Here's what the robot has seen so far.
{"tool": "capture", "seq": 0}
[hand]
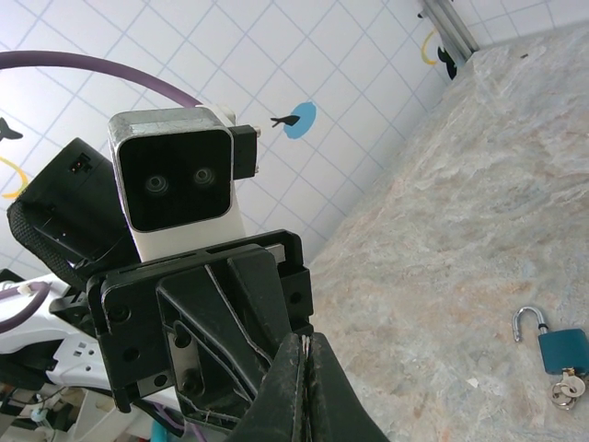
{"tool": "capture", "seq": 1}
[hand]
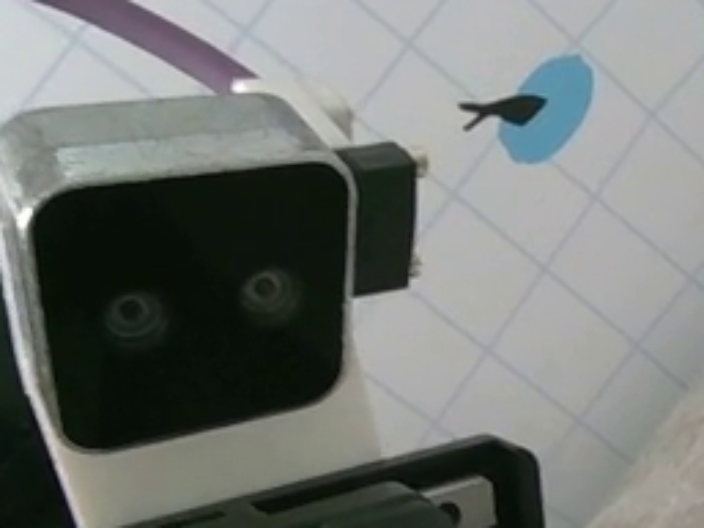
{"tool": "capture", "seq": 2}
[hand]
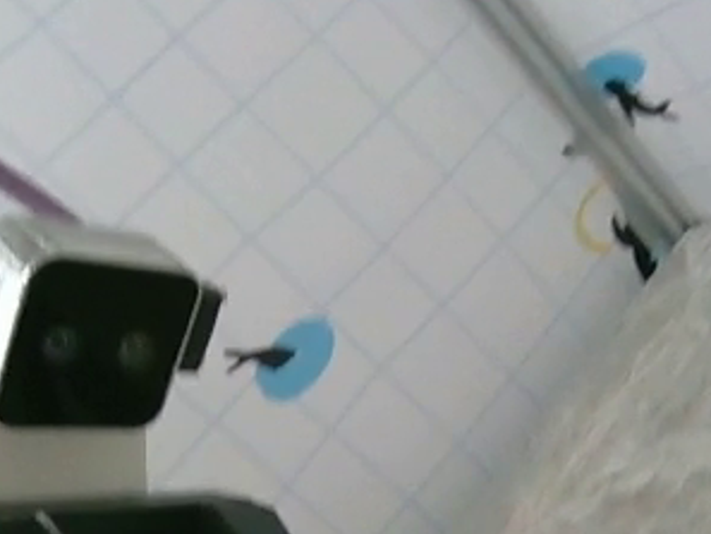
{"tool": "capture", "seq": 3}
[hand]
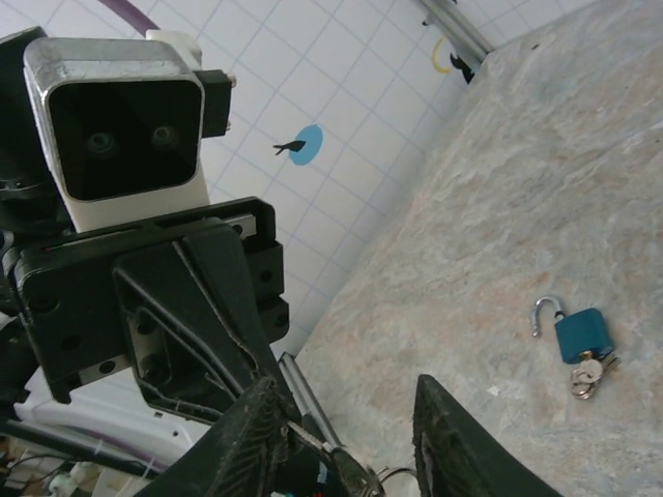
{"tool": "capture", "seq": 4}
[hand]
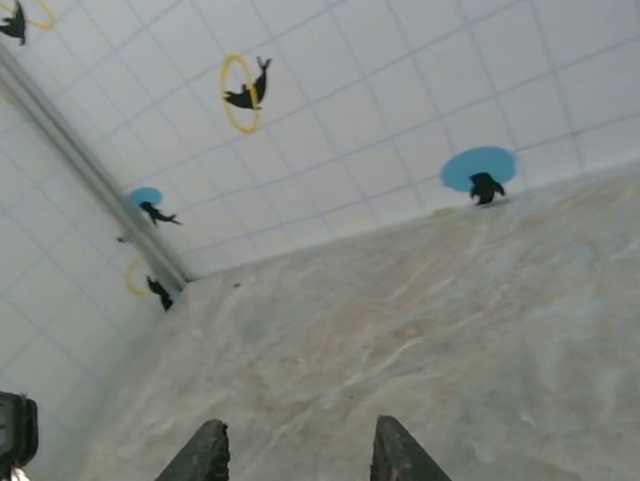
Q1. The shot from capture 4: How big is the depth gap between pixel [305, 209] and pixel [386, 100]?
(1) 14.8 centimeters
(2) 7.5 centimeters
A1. 1

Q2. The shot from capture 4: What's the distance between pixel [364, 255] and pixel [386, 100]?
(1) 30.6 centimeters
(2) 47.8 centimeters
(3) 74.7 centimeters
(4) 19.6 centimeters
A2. 4

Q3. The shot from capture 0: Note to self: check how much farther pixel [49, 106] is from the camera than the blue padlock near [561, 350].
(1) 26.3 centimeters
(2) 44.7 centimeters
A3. 1

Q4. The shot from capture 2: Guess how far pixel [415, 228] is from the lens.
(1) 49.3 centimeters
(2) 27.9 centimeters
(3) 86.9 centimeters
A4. 3

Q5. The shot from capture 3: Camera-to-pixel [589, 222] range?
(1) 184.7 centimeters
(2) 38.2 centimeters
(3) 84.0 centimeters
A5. 2

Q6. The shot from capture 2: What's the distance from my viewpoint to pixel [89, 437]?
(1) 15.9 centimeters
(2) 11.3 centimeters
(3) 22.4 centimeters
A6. 3

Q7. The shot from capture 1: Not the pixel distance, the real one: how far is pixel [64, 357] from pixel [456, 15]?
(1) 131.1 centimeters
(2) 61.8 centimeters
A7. 2

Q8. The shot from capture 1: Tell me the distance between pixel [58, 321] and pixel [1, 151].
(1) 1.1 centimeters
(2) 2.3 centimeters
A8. 2

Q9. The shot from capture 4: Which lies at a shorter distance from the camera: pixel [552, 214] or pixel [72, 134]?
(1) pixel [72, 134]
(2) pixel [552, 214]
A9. 2

